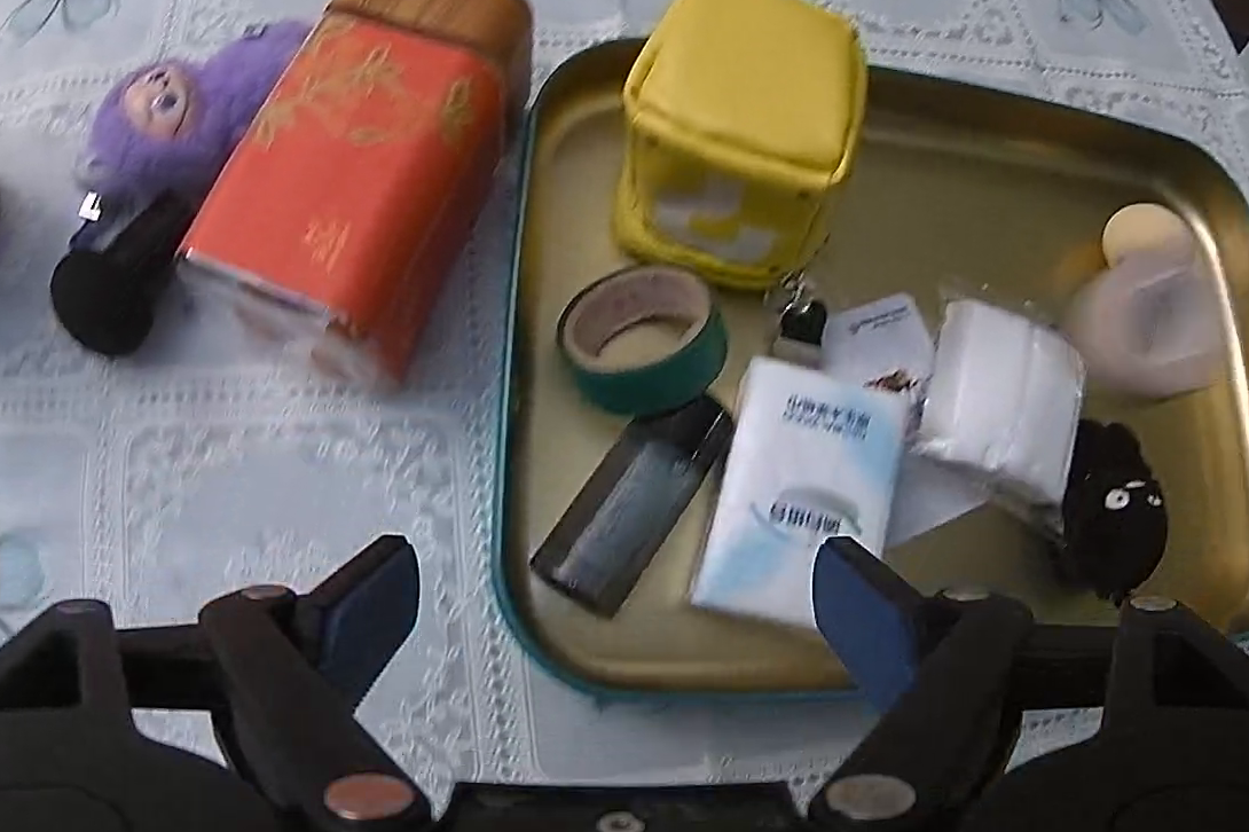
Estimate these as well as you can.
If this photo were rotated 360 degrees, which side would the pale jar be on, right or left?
right

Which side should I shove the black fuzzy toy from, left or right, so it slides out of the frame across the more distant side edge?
right

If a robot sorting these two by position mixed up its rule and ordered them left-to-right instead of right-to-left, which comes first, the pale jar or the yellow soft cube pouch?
the yellow soft cube pouch

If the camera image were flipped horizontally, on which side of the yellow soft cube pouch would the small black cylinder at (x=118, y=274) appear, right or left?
right

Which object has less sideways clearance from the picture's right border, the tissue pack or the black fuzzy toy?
the black fuzzy toy

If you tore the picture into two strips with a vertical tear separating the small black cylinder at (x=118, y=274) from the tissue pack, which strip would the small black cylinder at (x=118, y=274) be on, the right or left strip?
left

